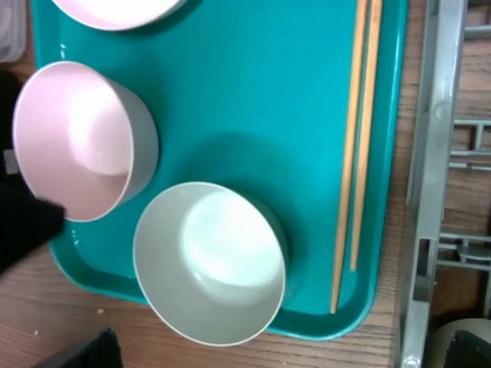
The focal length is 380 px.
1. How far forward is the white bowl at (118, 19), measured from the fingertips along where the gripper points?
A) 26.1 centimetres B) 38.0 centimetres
A) 26.1 centimetres
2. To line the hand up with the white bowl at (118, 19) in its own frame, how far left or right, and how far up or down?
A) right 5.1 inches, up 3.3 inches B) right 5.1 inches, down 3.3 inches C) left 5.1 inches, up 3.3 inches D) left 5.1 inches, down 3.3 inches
C) left 5.1 inches, up 3.3 inches
